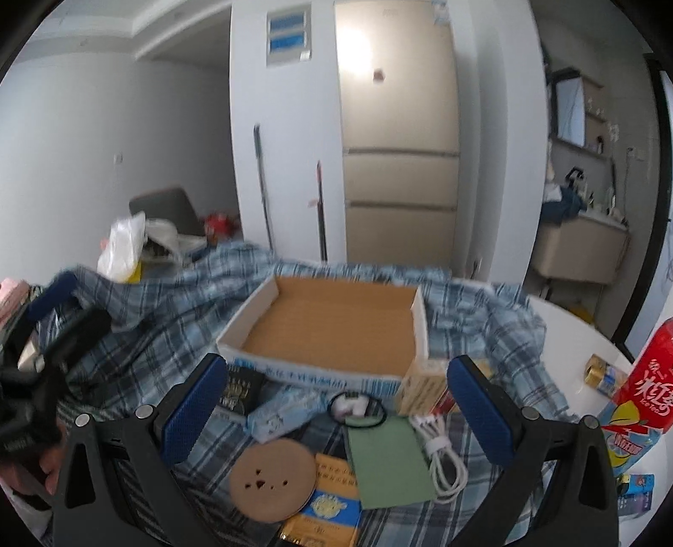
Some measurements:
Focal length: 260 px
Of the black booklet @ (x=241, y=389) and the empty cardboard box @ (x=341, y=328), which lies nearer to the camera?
black booklet
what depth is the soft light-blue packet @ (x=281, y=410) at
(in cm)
20.4
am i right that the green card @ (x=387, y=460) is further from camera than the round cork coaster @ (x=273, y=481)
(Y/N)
Y
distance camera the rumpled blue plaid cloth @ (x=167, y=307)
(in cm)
37.0
